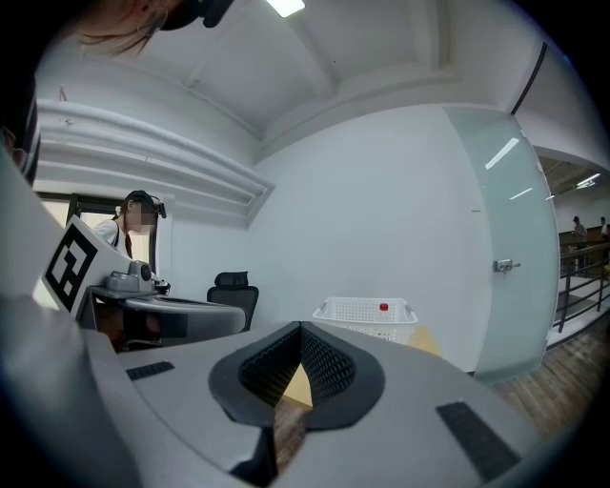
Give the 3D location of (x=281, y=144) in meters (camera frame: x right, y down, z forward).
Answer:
(-0.290, -1.398, 1.676)

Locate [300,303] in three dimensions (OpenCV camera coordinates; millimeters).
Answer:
(-26, 543, 1378)

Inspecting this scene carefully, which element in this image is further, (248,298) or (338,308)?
(248,298)

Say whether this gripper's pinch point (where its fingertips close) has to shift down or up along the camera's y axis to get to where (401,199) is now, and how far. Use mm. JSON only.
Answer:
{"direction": "up", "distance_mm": 429}

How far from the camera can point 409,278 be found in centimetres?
91.7

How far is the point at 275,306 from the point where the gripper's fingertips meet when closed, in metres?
1.574

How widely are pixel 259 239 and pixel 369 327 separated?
4.919ft

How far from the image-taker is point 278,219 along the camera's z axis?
1526 millimetres

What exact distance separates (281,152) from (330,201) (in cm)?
93.1

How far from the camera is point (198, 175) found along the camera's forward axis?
1.154 metres

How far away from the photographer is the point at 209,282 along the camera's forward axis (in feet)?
4.472

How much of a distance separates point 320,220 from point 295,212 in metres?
0.291

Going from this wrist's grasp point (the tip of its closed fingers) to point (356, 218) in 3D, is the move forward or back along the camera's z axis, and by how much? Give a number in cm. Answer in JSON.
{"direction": "forward", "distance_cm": 101.7}

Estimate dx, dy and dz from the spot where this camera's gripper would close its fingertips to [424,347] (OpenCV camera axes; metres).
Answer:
(0.550, 0.389, 0.349)

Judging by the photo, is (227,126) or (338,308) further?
(227,126)

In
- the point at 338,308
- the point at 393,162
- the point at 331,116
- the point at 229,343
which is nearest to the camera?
the point at 229,343

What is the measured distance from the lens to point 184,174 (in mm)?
1068

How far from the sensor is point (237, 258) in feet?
5.515

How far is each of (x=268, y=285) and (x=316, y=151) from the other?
1.540 metres

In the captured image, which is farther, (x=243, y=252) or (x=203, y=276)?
(x=243, y=252)

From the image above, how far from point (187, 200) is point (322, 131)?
1.567m

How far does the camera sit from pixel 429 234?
0.850 metres

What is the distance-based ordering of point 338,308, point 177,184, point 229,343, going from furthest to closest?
point 177,184, point 338,308, point 229,343

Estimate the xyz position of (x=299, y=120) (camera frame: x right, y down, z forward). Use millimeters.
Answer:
(-47, -1699, 1542)

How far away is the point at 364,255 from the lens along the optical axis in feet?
3.579

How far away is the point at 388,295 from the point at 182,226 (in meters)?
1.913

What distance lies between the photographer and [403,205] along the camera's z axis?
37.09 inches
